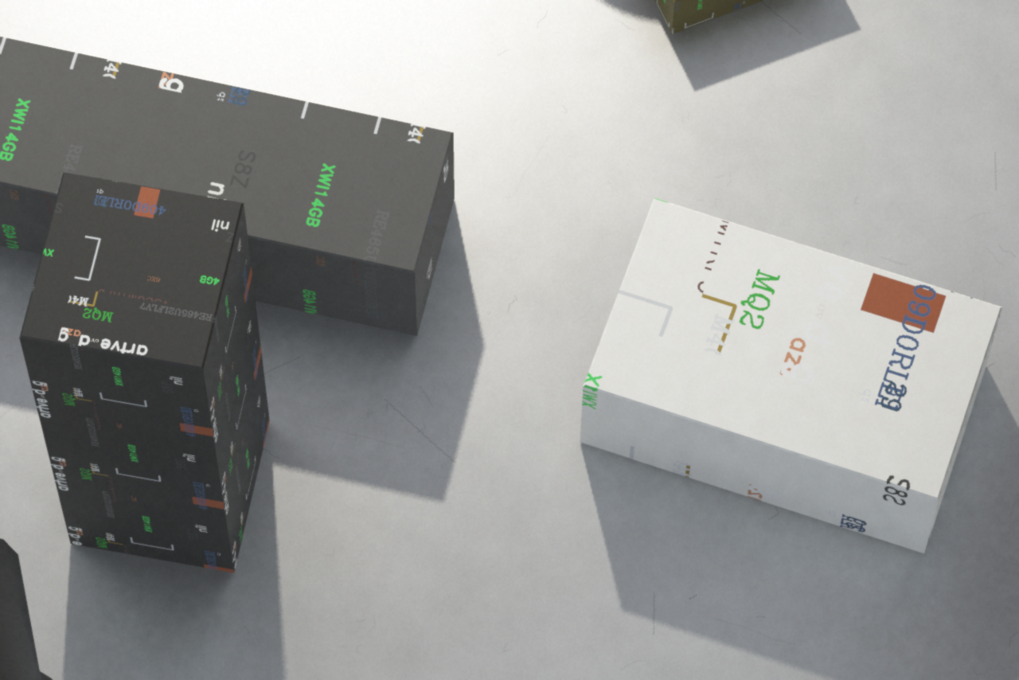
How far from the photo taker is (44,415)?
1.577 m

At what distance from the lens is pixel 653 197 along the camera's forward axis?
1772mm

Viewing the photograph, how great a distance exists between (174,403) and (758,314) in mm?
275

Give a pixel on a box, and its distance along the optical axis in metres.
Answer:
(148, 369), 1.517 metres

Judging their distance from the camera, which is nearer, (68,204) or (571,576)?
(68,204)

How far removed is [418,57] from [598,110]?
85 millimetres

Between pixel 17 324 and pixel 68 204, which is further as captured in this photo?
pixel 17 324

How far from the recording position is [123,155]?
5.602ft

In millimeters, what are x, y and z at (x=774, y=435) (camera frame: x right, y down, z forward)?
(110, 39, 1659)

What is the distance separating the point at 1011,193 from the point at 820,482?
186mm

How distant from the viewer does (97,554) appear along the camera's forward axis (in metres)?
1.699

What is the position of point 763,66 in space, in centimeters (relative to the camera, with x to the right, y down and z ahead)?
(11.4, -12.3, 180.0)

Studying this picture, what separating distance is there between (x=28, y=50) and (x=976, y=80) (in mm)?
423

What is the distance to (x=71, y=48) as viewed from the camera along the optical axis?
1.802 m

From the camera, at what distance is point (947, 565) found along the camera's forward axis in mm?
1699

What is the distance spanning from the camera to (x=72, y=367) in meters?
1.529

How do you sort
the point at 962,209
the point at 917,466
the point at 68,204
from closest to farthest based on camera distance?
the point at 68,204 → the point at 917,466 → the point at 962,209

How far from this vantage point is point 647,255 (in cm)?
169.3
